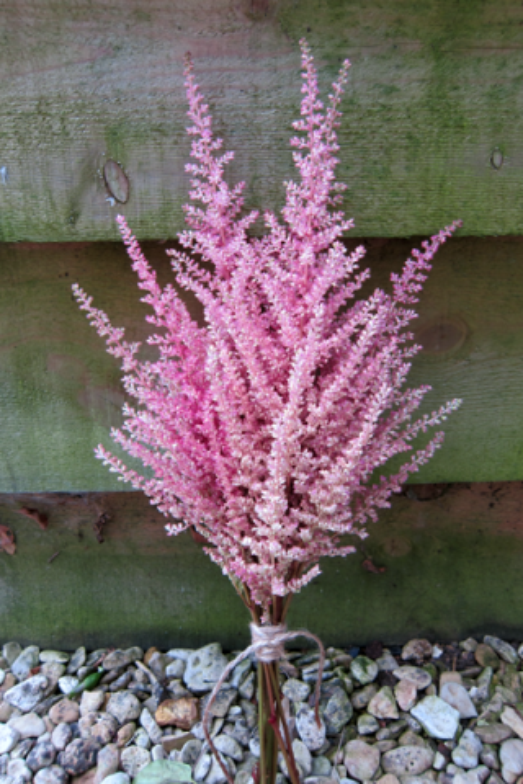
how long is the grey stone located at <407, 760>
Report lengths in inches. 1.5 inches
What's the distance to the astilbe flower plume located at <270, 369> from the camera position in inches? 15.5 inches
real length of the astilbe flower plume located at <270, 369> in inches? 12.6 inches
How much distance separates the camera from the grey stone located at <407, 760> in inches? 19.8 inches
